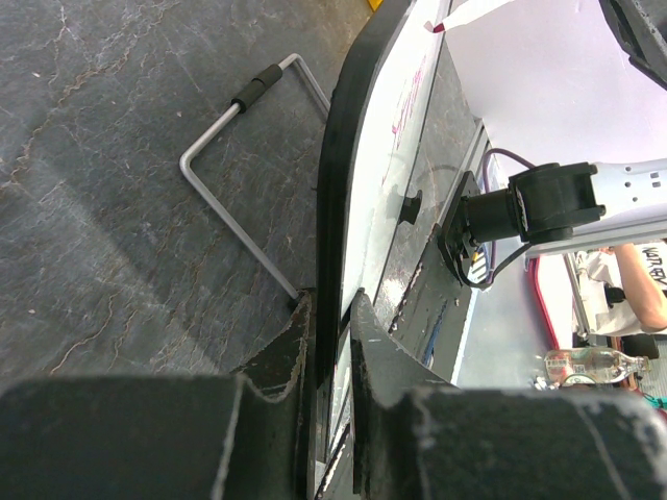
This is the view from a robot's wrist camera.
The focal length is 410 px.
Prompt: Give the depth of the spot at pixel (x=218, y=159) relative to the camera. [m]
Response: 0.226 m

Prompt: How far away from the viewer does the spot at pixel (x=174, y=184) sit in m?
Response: 0.201 m

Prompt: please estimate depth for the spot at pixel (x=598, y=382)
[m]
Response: 0.746 m

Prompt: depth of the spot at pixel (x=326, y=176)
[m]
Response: 0.086 m

